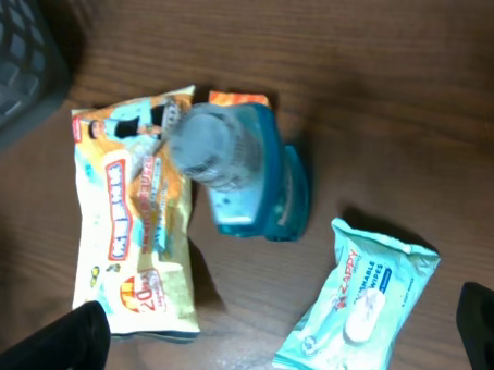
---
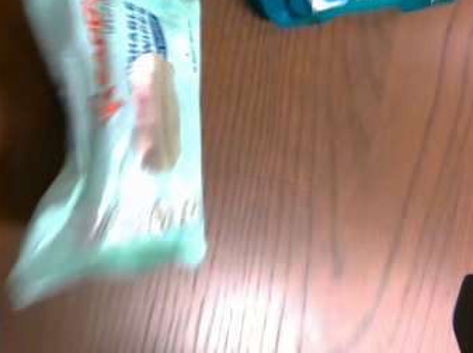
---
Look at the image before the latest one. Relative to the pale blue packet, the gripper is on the left.
